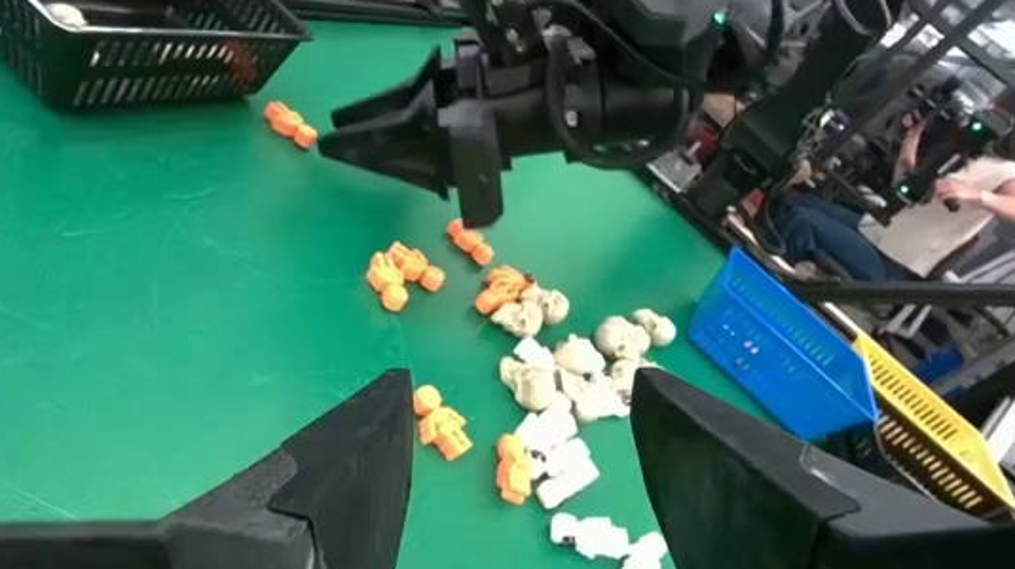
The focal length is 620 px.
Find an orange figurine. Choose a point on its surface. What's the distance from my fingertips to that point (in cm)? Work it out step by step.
Where the fingertips would meet: pixel (522, 397), depth ≈ 11.0 cm
Orange figurine: pixel (513, 478), depth ≈ 26.4 cm
Ahead = object depth − fingertip depth = 26.4 − 11.0 = 15.4 cm
Right of the fingertips ≈ 1.1 cm
Down from the fingertips ≈ 6.2 cm
Straight-line distance = √(ahead² + right² + down²) = √(15.4² + 1.1² + 6.2²) = 16.6 cm
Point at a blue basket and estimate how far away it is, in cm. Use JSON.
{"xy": [795, 365], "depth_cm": 45.1}
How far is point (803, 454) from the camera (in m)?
0.071
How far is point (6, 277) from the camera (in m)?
0.211
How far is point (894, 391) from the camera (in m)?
0.567
